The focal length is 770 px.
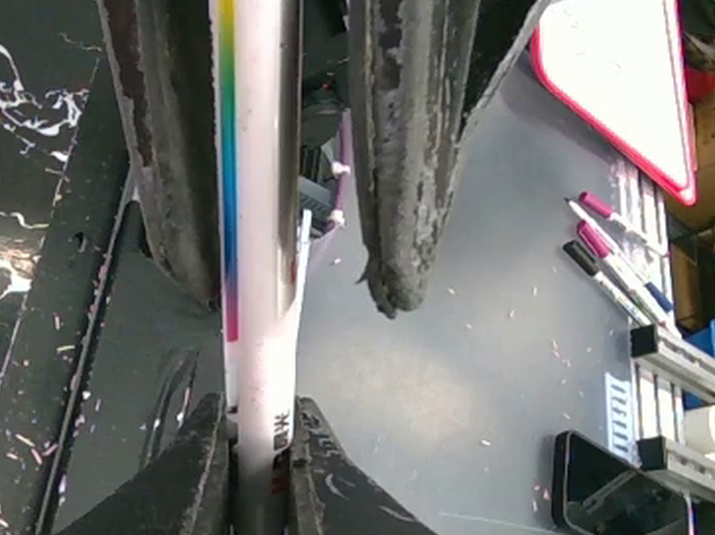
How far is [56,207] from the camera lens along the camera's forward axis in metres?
0.422

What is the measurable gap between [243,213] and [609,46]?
2.960 ft

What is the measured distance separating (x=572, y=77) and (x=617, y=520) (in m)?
0.439

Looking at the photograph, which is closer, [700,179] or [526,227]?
[526,227]

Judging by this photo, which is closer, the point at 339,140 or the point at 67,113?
the point at 67,113

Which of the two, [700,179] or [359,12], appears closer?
[359,12]

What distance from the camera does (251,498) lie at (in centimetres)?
11.7

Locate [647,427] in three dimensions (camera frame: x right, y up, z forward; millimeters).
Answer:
(268, -151, 741)

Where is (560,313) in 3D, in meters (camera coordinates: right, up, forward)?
(0.177, -0.042, 0.704)

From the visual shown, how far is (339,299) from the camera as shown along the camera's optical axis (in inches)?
21.02

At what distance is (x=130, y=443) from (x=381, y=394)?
0.622 ft

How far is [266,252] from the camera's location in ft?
0.319

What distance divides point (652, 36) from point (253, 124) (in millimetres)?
1026

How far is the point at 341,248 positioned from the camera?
1.809ft

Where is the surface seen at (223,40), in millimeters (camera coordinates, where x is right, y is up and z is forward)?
(-15, 25, 86)

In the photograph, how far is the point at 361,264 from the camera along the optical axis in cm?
56.0

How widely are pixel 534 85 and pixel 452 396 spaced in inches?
14.67

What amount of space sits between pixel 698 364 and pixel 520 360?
10.17 inches

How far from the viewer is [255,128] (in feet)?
0.294

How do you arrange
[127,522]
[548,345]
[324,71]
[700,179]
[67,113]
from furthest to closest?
[700,179]
[548,345]
[67,113]
[324,71]
[127,522]

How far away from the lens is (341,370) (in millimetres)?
514

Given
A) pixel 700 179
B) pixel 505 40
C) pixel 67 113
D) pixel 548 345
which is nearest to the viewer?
pixel 505 40

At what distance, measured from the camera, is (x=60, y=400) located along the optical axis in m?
0.392
